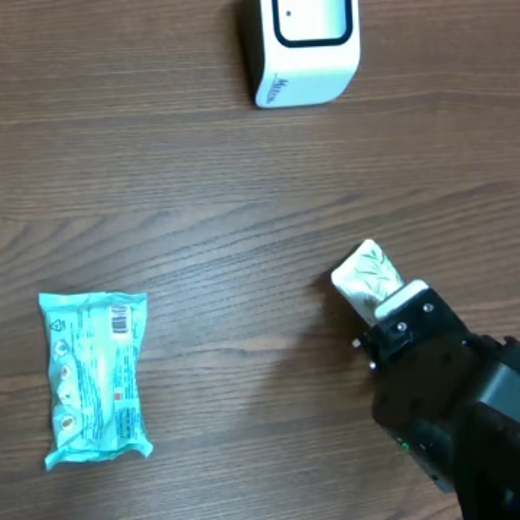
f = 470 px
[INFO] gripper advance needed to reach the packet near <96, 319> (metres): 0.239
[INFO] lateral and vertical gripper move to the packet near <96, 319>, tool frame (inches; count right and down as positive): -3.2, 5.2
